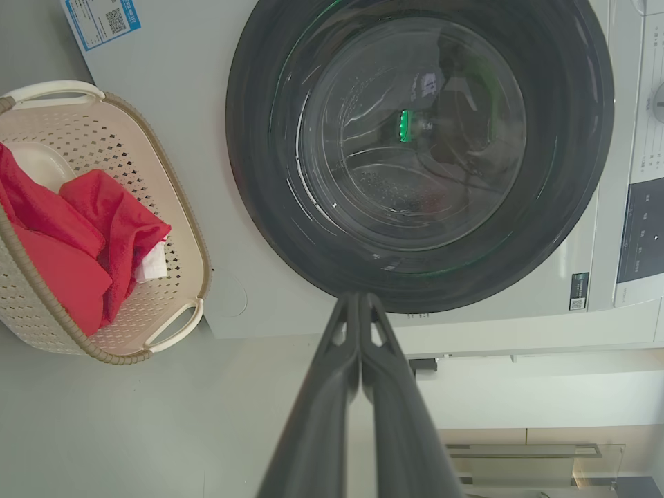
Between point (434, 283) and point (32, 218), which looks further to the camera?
point (434, 283)

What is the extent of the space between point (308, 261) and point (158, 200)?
0.744ft

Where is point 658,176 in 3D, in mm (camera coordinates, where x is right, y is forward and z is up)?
(453, 429, 102)

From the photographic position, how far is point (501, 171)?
468mm

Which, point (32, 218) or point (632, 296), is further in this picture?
point (632, 296)

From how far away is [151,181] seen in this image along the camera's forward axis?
468 mm

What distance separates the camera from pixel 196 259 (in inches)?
20.12

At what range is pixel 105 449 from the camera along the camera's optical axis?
1.613 ft

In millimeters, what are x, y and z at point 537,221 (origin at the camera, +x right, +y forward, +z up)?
(282, 442, 37)

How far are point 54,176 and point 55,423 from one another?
1.026ft

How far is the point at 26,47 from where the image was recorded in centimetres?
42.9

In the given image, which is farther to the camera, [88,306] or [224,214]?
[224,214]

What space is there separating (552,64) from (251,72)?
1.214ft

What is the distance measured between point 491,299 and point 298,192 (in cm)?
35.2

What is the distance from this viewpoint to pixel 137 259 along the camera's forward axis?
444 mm

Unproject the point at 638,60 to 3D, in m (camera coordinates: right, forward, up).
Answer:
(0.380, 0.386, 0.235)

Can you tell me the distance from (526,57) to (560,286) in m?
0.34

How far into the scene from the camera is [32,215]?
1.139 feet

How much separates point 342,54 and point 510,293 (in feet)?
1.44

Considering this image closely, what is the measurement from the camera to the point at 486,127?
0.47 m

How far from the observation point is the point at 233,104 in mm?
461
